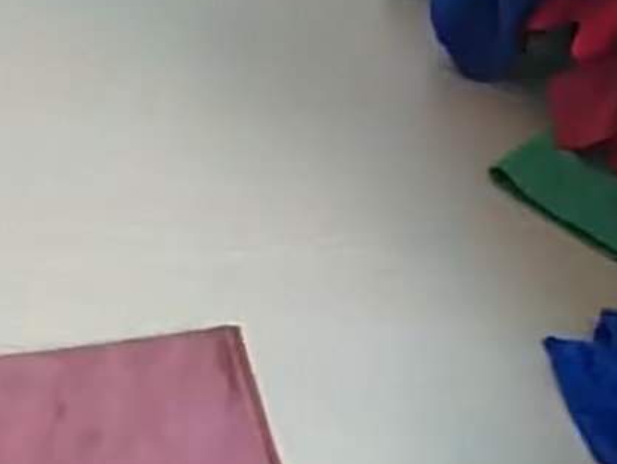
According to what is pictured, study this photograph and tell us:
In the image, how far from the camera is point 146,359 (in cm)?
57.6

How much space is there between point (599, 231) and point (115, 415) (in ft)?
1.067

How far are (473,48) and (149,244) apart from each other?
0.272 meters

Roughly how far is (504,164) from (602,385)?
0.631 feet

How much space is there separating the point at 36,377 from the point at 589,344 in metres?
0.286

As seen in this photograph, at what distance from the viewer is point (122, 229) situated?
79.2 cm

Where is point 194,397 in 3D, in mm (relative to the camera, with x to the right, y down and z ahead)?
(-53, 79, 559)

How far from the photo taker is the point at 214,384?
0.567 metres

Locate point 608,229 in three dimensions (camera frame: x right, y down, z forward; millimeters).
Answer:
(189, -1, 700)

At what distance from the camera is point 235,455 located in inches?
21.01

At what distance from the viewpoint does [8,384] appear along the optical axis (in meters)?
0.554

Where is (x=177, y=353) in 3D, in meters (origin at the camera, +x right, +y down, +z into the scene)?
(-0.063, 0.060, 0.580)

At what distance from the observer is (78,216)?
0.797 m

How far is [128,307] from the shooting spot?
752 millimetres

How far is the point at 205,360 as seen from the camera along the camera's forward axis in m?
0.577

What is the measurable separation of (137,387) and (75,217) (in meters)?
0.262

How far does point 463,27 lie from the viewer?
817 millimetres
